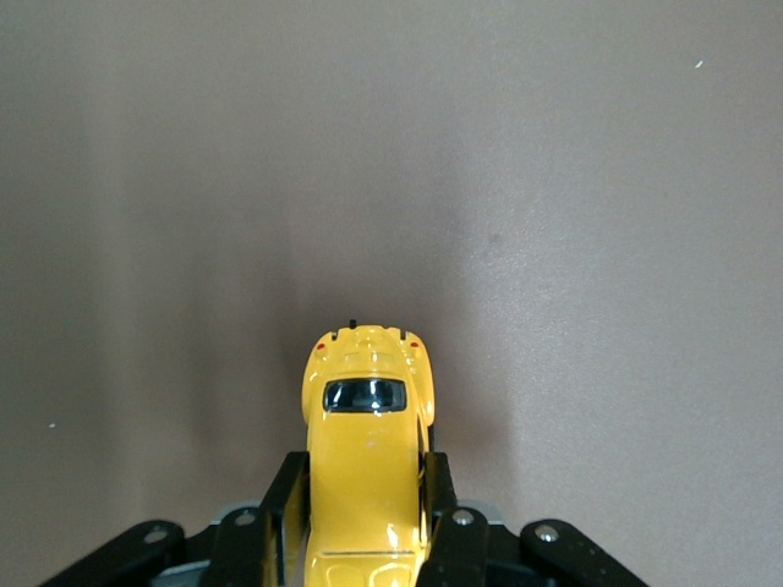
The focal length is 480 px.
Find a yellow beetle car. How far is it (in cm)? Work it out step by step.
Position in the image: (368, 391)
Endpoints: (310, 454), (422, 454)
Span in pixels = 422 - 310 = 112 px
True span: about 3.6 cm
Distance = focal length * true span / span in pixels = 480 * 3.6 / 112 = 15.4 cm
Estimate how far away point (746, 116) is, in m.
0.172
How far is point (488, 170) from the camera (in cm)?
17.7
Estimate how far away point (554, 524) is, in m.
0.109
